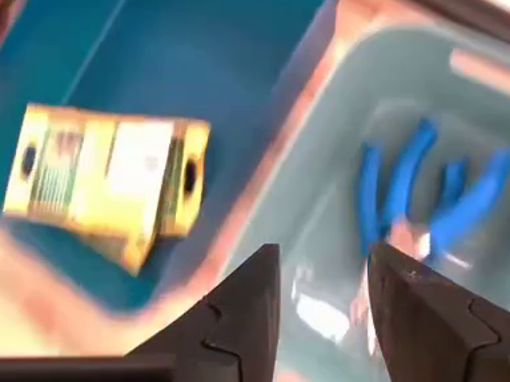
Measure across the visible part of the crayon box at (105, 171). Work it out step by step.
Actual size ~ 9.9 cm
Edge pixels: (97, 252), (111, 114)
Apparent size = sqrt((111 - 97)**2 + (252 - 114)**2) = 139 px
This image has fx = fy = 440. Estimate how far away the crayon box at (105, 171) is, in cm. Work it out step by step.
Distance = focal length * actual size / apparent size = 440 * 9.9 / 139 = 31.3 cm
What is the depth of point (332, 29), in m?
0.285
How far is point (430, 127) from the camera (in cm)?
28.1
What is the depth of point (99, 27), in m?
0.338
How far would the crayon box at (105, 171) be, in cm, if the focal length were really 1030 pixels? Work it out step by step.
Distance = focal length * actual size / apparent size = 1030 * 9.9 / 139 = 73.4 cm
